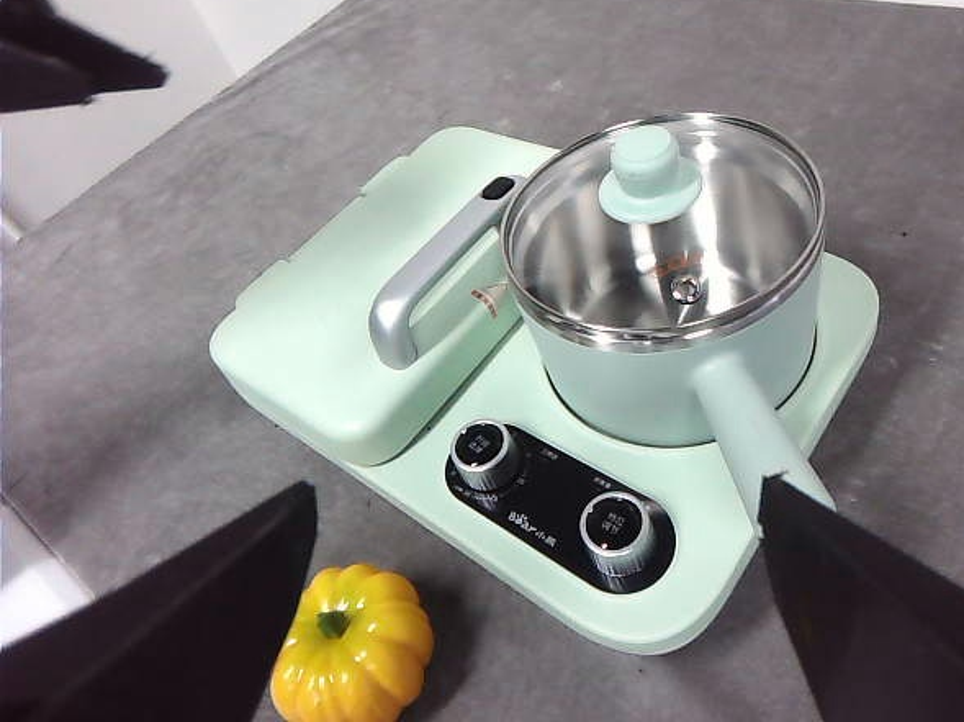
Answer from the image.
Q1. Which is closer to the end-of-arm tool, the pumpkin near (354, 645) or the cooker near (328, 329)?
A1. Looks like the pumpkin.

